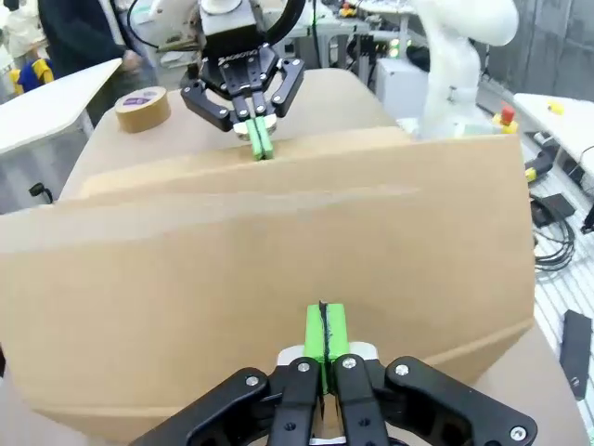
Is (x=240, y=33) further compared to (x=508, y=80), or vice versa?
(x=508, y=80)

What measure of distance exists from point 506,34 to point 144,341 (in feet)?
2.206

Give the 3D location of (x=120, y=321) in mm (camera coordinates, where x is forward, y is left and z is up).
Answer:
(143, 84, -46)

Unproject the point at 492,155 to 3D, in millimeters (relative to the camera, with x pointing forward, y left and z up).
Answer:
(154, -104, 37)

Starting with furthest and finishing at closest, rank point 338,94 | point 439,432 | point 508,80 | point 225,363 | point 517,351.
point 508,80 → point 338,94 → point 517,351 → point 225,363 → point 439,432

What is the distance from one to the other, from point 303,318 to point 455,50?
64.9cm

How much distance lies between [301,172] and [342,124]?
1.427 feet

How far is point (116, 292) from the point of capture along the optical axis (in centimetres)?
14.8

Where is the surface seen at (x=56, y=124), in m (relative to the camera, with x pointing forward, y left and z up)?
(0.720, 0.648, 0.277)

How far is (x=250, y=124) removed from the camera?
29.1 cm

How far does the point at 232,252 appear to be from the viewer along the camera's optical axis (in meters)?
0.154

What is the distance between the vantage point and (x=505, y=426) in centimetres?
6.1

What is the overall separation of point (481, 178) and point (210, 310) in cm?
14.8

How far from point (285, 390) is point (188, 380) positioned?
7.2cm

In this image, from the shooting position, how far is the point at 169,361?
0.142 meters

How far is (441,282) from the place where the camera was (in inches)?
5.99

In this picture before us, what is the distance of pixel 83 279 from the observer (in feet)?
0.486

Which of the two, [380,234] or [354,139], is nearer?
[380,234]

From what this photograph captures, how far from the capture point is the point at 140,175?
0.304 m

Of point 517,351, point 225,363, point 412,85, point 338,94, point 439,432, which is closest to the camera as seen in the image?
point 439,432

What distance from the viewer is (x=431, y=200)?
0.155 metres

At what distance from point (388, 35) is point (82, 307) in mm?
2374

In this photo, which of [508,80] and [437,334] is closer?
[437,334]
